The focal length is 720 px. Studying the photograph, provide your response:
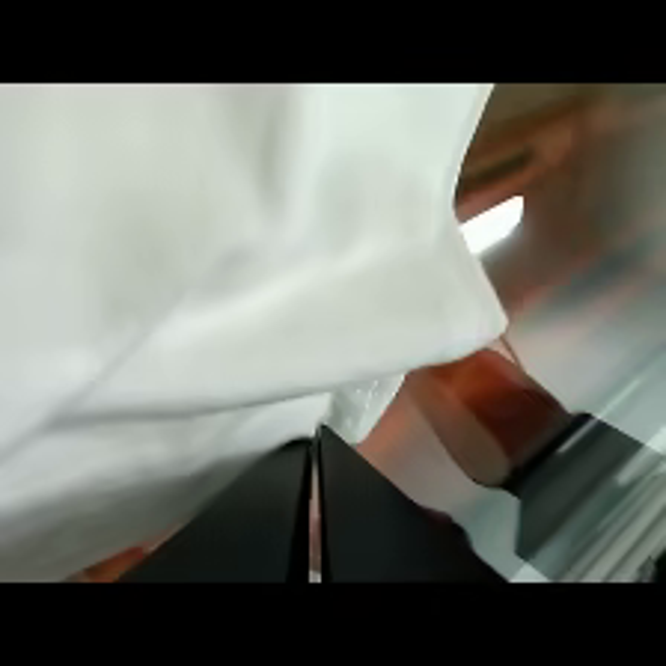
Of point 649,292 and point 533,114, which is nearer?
point 533,114

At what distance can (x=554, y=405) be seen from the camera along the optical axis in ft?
1.171

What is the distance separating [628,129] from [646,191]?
0.143 feet

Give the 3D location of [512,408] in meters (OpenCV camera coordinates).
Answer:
(0.093, 0.029, 0.328)

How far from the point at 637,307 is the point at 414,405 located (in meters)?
0.164

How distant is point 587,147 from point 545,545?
210mm

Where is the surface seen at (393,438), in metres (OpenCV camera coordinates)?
(0.032, 0.036, 0.275)

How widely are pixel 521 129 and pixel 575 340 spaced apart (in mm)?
133

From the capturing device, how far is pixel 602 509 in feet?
1.338

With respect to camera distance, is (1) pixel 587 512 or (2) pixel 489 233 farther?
(1) pixel 587 512

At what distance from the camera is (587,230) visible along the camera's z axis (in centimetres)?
29.5

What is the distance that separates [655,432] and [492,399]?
0.172 meters

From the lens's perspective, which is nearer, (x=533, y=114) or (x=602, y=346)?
(x=533, y=114)

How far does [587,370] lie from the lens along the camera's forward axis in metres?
0.362

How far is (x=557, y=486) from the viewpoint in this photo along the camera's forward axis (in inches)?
14.83

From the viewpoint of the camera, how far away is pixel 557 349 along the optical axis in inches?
12.89

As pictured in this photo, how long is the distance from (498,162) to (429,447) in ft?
0.394

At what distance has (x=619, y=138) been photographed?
279mm

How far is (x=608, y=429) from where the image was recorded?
1.311 feet

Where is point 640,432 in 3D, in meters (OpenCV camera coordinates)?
(0.193, 0.051, 0.417)

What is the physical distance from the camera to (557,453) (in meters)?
0.379
